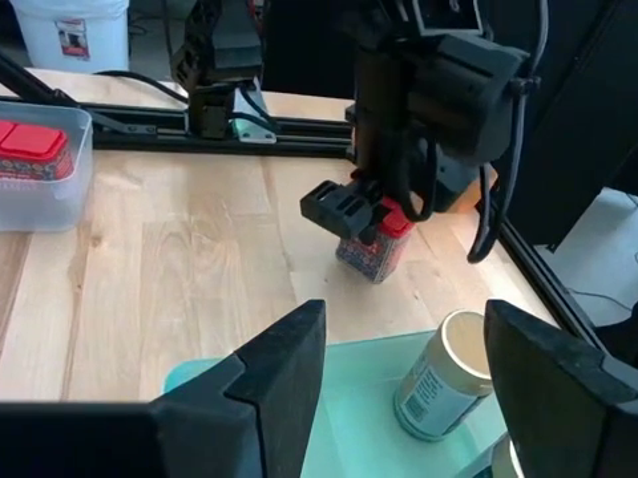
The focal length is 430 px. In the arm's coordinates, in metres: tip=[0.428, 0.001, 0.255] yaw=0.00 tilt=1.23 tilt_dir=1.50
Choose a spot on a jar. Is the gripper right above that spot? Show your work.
Jar: at (372, 252)
Spot straight below the gripper: below the picture
Gap right in the picture ~ 0.038 m
Gap up in the picture ~ 0.258 m
Picture right, in the arm's axes = (cos(yaw), sin(yaw)) = (cos(0.00), sin(0.00)) = (1.000, 0.000)
Picture up, in the arm's axes = (-sin(yaw), cos(yaw)) = (0.000, 1.000)
Move = gap right * picture right + gap up * picture up = 0.038 * (1.000, 0.000) + 0.258 * (0.000, 1.000) = (0.038, 0.258) m
Target = tip + move = (0.428, 0.001) + (0.038, 0.258) = (0.466, 0.259) m
Distance to move = sqrt(0.038**2 + 0.258**2) = 0.261 m
Lined up (within 0.02 m)? 0.261 >= 0.02, so no
